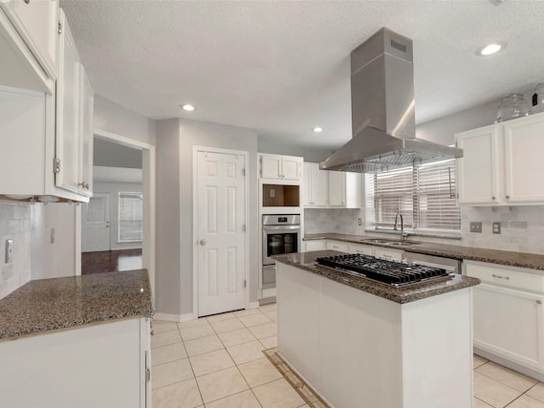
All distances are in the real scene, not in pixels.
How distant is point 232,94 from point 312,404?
2622 mm

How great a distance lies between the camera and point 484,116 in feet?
9.33

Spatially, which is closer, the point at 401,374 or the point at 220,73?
the point at 401,374

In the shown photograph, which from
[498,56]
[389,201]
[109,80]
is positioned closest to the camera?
[498,56]

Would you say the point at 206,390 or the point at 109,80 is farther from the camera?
the point at 109,80

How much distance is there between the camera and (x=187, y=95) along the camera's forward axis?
2.72m

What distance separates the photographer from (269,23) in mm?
1658

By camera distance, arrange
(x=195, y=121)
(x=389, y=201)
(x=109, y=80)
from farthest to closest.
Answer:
(x=389, y=201) > (x=195, y=121) > (x=109, y=80)

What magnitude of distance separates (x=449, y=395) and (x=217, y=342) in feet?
6.68

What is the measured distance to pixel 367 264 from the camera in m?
1.87

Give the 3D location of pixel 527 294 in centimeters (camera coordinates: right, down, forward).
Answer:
(194, 69, 203)

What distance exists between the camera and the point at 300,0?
1474 mm

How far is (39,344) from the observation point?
1156 mm

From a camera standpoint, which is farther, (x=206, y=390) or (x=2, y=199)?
(x=206, y=390)

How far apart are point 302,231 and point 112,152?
13.8ft

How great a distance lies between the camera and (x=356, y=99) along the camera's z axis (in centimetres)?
195

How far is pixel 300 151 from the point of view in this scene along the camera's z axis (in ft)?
16.2

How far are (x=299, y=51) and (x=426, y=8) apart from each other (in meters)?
0.79

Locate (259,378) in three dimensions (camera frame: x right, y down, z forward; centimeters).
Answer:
(-9, 137, 218)

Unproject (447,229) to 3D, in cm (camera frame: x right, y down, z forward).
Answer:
(216, 32, 332)

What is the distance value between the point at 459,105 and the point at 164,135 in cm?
337

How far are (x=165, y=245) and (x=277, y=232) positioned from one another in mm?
1481

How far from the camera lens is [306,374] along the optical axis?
2.07m
